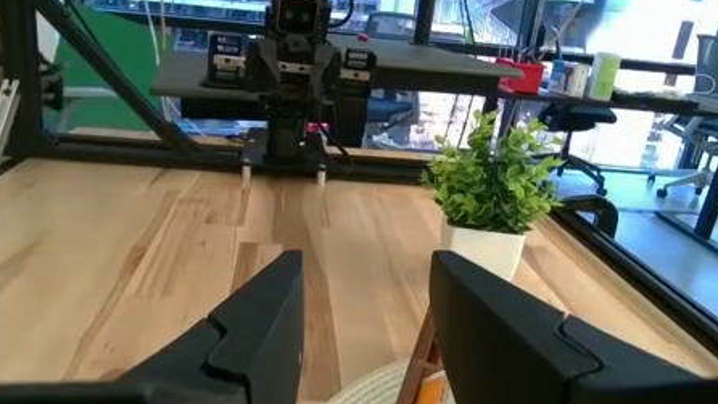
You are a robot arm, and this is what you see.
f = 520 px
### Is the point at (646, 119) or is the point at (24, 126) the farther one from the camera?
The point at (646, 119), I'd say.

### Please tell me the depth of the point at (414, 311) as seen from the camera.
18.4in, roughly.

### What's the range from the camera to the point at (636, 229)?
Approximately 127.9in.

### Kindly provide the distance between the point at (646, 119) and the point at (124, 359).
154.5in

